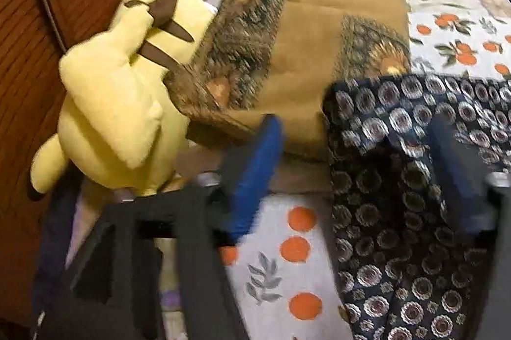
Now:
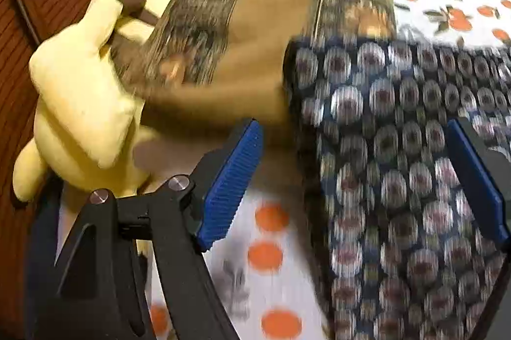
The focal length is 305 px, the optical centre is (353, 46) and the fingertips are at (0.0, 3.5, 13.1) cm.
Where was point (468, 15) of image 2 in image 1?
[474, 50]
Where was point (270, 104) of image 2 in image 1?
[311, 129]
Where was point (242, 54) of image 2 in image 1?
[282, 83]
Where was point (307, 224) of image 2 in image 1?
[332, 224]
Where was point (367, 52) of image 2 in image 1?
[387, 87]
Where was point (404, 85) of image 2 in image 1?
[417, 110]
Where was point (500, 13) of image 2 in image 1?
[504, 49]
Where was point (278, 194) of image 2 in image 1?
[309, 198]
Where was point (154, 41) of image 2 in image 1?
[196, 62]
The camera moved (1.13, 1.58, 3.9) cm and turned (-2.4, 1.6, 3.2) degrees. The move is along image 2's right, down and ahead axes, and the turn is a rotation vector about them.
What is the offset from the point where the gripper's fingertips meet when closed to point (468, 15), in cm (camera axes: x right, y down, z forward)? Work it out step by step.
Same point in image 1: (474, 50)
Lens distortion: too large to triangulate
Depth ≈ 30.9 cm
Right of the camera ≈ 12.4 cm
Down from the camera ≈ -3.4 cm
Offset = (right, down, depth) − fingertips = (12.4, -3.4, 30.9) − (0.0, 3.5, 13.1) = (12.4, -6.9, 17.8) cm
If I closed now, would that point be between the fingertips? no
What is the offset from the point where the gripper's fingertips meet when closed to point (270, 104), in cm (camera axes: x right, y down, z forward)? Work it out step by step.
Same point in image 1: (311, 129)
Lens distortion: small
Without the rotation = (311, 129) rotated by (2.4, -1.6, -3.2) degrees = (307, 118)
Shift in x = 307 − 270 = 37 px
Pixels from centre = 307 − 353 = -46 px
Depth = (focal length × move right − pixels from centre × move ahead) ÷ shift = (305 × 1.13 − (-46) × 3.9) ÷ 37 = (344.65 − (-179.4)) ÷ 37 = 524.05 ÷ 37 = 14.2 cm
Right of the camera ≈ -4.0 cm
Down from the camera ≈ 2.8 cm
Offset = (right, down, depth) − fingertips = (-4.0, 2.8, 14.2) − (0.0, 3.5, 13.1) = (-4.0, -0.7, 1.1) cm
If I closed now, would that point be between the fingertips? maybe
